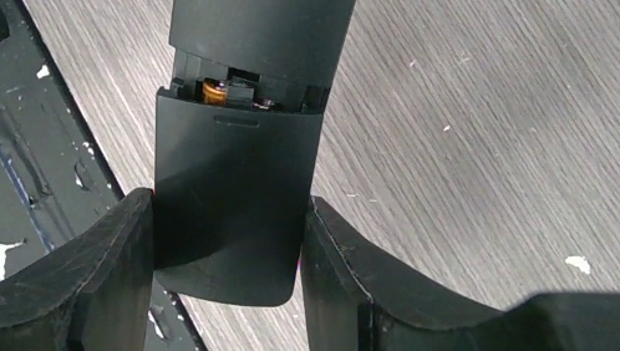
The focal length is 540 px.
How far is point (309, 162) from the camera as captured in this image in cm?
12.7

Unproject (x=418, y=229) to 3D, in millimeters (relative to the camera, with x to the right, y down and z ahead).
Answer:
(52, 26, 274)

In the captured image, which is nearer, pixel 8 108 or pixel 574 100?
pixel 574 100

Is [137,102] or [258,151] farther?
[137,102]

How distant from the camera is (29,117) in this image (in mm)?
313

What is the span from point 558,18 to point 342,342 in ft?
0.684

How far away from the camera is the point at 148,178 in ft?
0.989

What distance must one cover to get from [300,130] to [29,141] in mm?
260

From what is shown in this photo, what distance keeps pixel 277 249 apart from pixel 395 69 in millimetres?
156

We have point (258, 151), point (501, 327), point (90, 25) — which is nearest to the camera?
point (501, 327)

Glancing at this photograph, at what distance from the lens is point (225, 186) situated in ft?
0.407

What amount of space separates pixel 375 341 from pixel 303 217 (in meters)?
0.062

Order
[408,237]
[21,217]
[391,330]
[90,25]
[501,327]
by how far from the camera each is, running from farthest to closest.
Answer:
[21,217], [90,25], [408,237], [391,330], [501,327]

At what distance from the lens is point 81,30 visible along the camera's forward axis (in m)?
0.298

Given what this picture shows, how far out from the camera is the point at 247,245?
131 mm

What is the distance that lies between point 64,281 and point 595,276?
9.66 inches

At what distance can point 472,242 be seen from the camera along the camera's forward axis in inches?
10.59

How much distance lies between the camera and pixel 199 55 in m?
0.112

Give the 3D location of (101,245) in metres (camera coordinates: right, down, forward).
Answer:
(-0.039, 0.013, 0.096)

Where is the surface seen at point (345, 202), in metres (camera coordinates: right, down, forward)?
(0.017, 0.013, 0.279)

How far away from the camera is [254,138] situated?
0.119 metres

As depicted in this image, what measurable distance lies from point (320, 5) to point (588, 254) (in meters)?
0.205

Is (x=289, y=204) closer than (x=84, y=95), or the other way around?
(x=289, y=204)
